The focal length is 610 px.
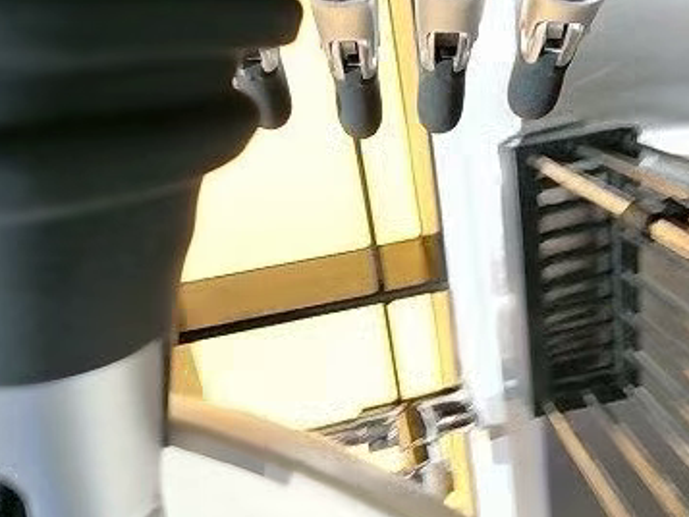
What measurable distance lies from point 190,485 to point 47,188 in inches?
4.84

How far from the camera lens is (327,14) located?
5.91 inches

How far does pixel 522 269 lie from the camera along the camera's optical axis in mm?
569

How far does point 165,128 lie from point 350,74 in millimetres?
125

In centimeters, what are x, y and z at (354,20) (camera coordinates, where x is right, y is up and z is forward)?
(0.2, 5.9, 15.3)

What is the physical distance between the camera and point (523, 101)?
0.569ft

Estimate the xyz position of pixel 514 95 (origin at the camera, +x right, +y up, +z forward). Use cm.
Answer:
(4.9, 4.7, 17.6)

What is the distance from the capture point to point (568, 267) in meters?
0.575

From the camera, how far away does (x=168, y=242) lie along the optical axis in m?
0.072

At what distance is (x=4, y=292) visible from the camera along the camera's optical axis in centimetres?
6.1

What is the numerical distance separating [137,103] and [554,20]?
0.110 m

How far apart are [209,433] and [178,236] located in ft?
0.164

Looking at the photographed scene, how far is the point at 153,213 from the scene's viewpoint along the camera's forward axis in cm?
6.6

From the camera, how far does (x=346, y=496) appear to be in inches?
4.48

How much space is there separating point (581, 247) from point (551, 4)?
0.476 metres

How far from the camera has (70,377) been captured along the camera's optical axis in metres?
0.071

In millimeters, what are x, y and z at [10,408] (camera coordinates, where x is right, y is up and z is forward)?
(-38, -17, 70)

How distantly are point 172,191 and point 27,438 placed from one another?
3.6 cm
